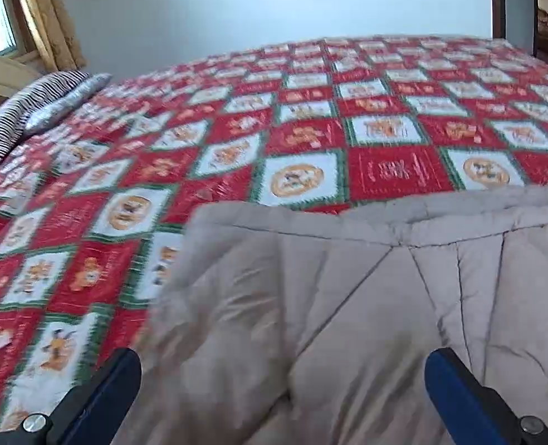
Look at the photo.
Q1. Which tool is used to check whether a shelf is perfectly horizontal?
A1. A spirit level

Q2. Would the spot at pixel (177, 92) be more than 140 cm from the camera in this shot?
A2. No.

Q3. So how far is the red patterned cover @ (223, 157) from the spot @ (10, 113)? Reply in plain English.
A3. From the red patterned cover @ (223, 157) to the spot @ (10, 113) it is 95.3 cm.

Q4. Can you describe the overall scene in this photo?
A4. A gripper's two dark fingertips reach in from the bottom corners toward a puffy, pale quilted item. Behind it lies a patterned cover in red, white and green squares, with a patterned cushion and a curtain at the left and a plain pale wall at the back.

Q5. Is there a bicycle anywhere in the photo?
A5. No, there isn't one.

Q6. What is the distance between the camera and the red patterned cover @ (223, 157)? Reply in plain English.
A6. The camera sees the red patterned cover @ (223, 157) at a depth of 41.6 cm.

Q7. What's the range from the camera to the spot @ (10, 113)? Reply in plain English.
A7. From the lens, the spot @ (10, 113) is about 84.2 cm away.

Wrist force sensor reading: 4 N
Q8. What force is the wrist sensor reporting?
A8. 4 N

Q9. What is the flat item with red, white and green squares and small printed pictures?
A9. It is a patterned bed cover or blanket.

